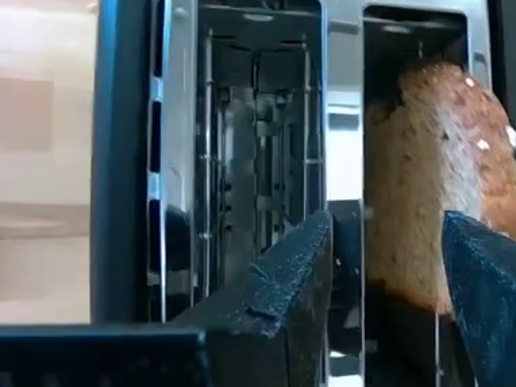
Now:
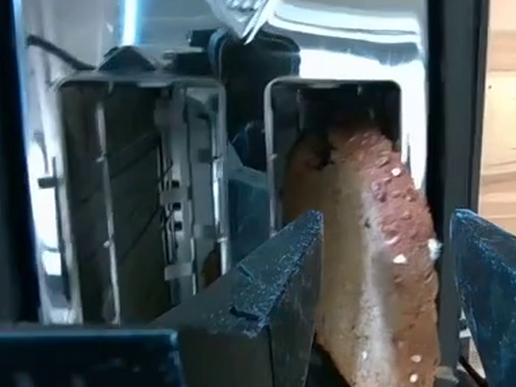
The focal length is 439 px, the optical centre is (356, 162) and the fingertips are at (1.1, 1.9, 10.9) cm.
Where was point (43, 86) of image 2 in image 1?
[184, 1]
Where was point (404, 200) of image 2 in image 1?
[480, 100]
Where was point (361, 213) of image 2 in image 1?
[437, 130]
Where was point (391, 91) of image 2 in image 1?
[454, 37]
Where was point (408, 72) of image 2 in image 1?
[473, 6]
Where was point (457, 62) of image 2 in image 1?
[509, 12]
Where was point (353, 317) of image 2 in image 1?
[430, 235]
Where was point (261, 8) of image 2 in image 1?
out of view
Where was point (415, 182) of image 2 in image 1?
[487, 92]
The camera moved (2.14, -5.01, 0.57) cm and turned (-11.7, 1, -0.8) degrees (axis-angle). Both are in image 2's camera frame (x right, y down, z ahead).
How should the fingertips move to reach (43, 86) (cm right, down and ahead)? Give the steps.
Same point in image 1: (184, 1)
Lens distortion: small
Without the rotation = (184, 1) rotated by (11.7, -1, 0.8) degrees = (159, -115)
Disparity in y = -115 - 86 = -201 px
Pixels from centre = -115 - 162 = -277 px
Depth = (focal length × move down - pixels from centre × move ahead) / disparity = (439 × (-5.01) - (-277) × 0.57) / (-201) = (-2199.39 - (-157.89)) / (-201) = -2041.5 / (-201) = 10.2 cm
Right of the camera = (x - centre x) × depth / focal length = (43 - 356) × 10.2 / 439 = -7.3 cm
Down from the camera = (y - centre y) × depth / focal length = (86 - 162) × 10.2 / 439 = -1.8 cm
From the fingertips = (right, down, depth) - fingertips = (-7.3, -1.8, 10.2) - (1.1, 1.9, 10.9) = (-8.4, -3.7, -0.7) cm
Would closing now pinch that exact spot? no
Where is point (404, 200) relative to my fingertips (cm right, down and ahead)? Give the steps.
Same point in image 1: (480, 100)
Lens distortion: small
Without the rotation = (480, 100) rotated by (11.7, -1, 0.8) degrees = (479, 7)
Disparity in y = 7 - 200 = -193 px
Pixels from centre = 7 - 162 = -155 px
Depth = (focal length × move down - pixels from centre × move ahead) / disparity = (439 × (-5.01) - (-155) × 0.57) / (-193) = (-2199.39 - (-88.35)) / (-193) = -2111.04 / (-193) = 10.9 cm
Right of the camera = (x - centre x) × depth / focal length = (404 - 356) × 10.9 / 439 = 1.2 cm
Down from the camera = (y - centre y) × depth / focal length = (200 - 162) × 10.9 / 439 = 0.9 cm
From the fingertips = (right, down, depth) - fingertips = (1.2, 0.9, 10.9) - (1.1, 1.9, 10.9) = (0.1, -1.0, 0.0) cm
Would closing now pinch that exact spot? yes
